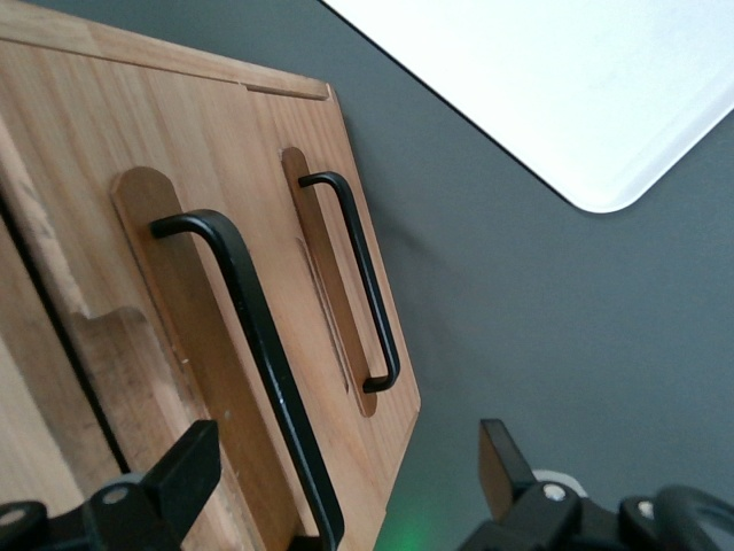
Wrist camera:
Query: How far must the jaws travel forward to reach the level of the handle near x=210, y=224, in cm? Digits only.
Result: 1.6
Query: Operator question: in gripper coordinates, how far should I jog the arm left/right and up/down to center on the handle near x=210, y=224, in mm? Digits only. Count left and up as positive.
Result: [50, 71]
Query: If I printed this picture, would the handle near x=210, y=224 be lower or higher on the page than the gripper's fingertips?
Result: higher
